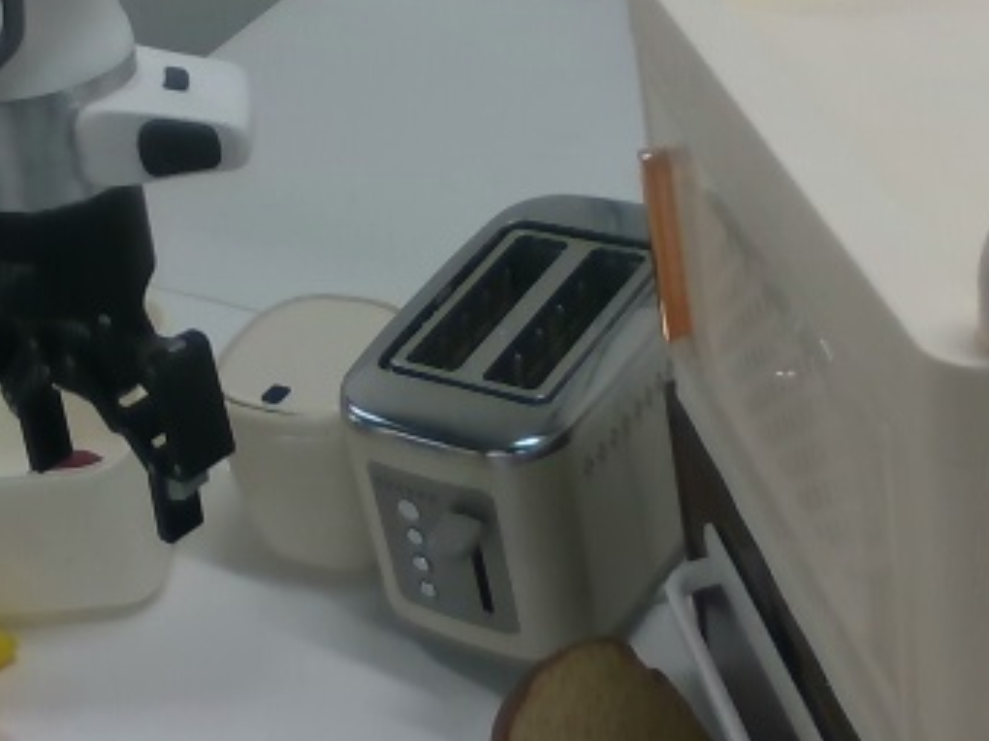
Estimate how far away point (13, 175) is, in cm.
68.1
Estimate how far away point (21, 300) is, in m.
0.718
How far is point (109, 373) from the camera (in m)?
0.742
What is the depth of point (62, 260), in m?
0.706
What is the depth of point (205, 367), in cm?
72.5
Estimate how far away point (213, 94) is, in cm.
69.5
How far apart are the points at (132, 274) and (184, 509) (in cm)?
10.8
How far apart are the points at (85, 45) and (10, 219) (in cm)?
8.3
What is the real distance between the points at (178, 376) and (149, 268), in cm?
5.1
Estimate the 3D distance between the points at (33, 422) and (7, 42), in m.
0.239
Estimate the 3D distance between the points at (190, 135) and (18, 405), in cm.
19.8
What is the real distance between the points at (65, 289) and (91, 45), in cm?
10.3
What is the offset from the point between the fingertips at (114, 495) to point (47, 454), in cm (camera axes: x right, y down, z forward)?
-3.4, -1.7, 2.3
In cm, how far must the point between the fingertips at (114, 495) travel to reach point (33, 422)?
5.2
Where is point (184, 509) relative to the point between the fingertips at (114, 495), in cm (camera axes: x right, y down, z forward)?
3.5, 0.1, -4.9
